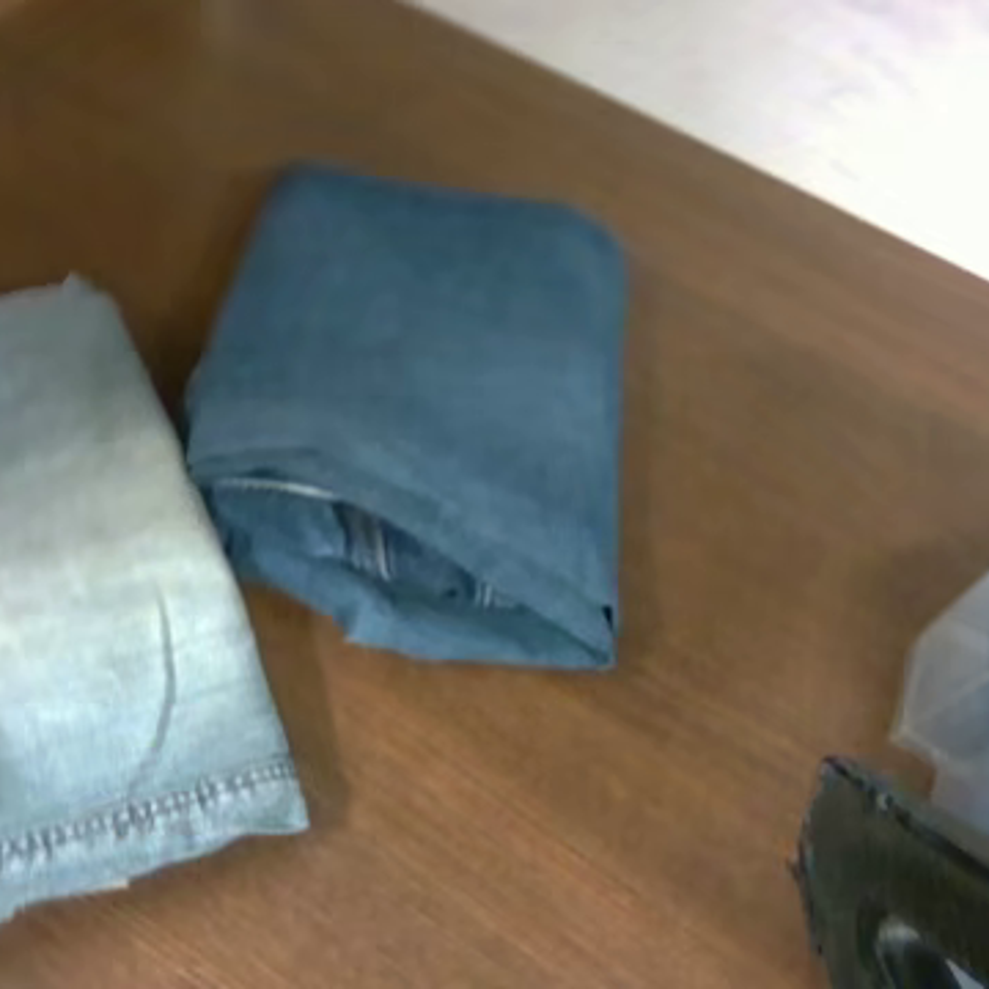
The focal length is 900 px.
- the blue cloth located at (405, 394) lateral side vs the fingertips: Right
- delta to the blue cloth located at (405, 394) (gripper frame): Right by 10 millimeters, down by 52 millimeters, forward by 278 millimeters
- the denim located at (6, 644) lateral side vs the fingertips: Left
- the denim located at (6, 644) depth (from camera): 302 millimeters
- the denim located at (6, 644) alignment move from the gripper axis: Left by 126 millimeters, down by 106 millimeters
